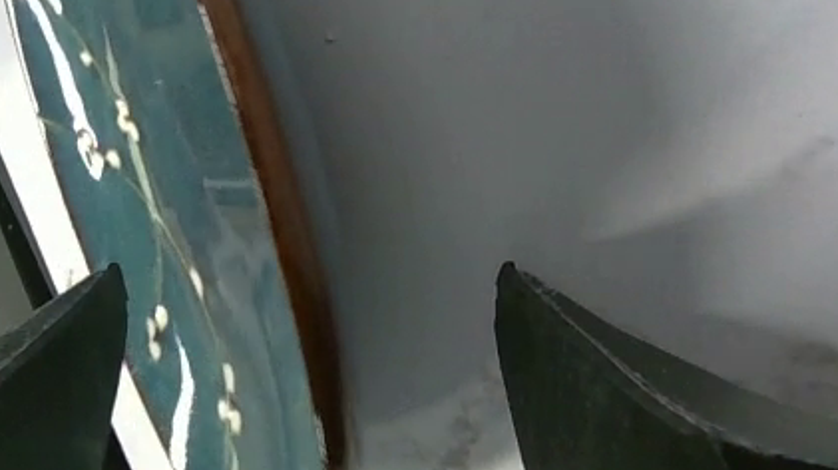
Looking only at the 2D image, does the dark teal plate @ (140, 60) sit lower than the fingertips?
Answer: No.
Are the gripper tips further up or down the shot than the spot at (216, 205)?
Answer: Down.
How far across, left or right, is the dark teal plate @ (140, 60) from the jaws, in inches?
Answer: Left by 1.9 inches.
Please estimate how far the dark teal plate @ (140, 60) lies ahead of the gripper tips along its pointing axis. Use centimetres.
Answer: 8.8 centimetres.
